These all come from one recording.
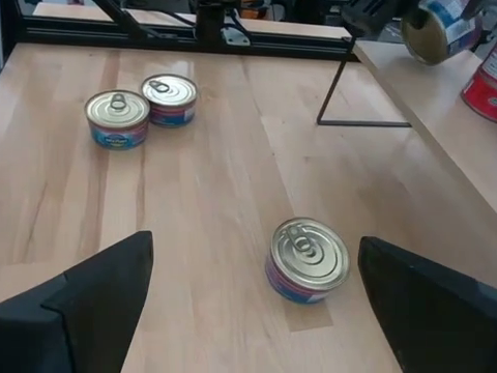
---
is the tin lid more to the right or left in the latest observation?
Left
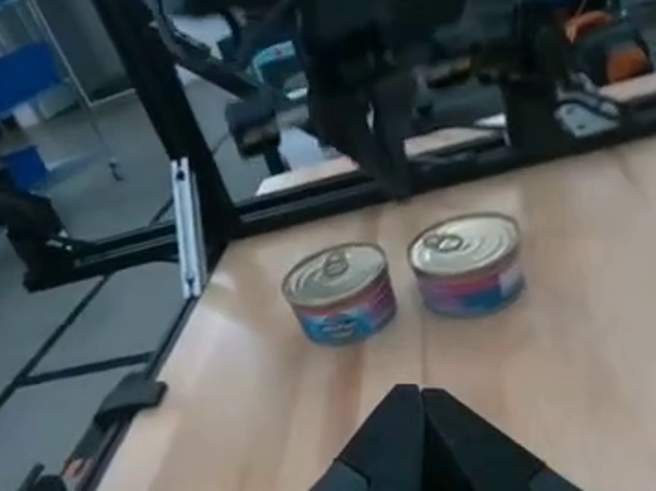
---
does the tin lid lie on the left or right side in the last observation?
Right
